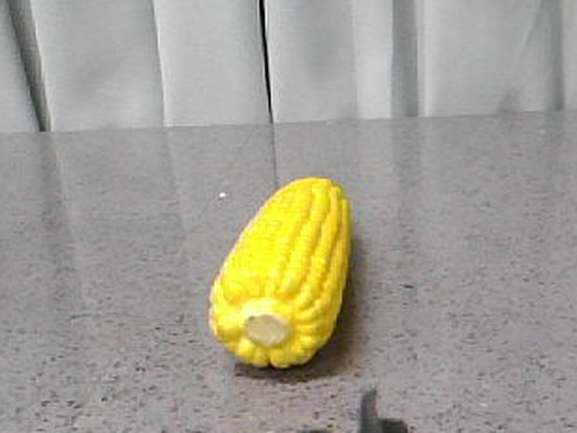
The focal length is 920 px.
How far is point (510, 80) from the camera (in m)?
0.760
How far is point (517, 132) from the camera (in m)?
0.708
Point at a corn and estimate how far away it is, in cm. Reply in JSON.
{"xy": [280, 281], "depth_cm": 35.2}
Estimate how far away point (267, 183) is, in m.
0.614
